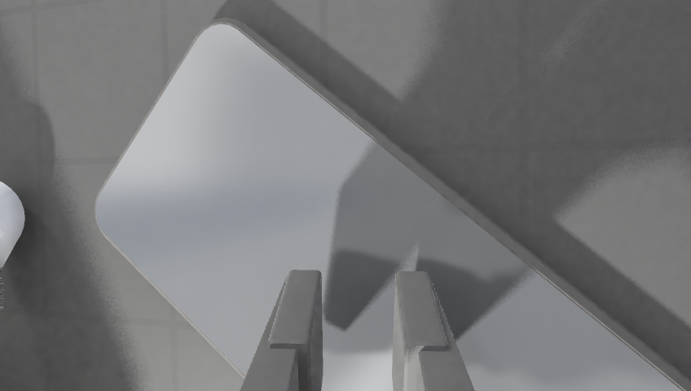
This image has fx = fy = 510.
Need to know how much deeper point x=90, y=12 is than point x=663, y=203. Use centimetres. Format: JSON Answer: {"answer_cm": 4.3}
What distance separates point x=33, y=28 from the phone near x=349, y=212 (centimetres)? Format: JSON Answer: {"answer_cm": 11.7}
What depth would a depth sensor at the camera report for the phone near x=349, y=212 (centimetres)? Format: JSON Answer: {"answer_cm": 11.9}
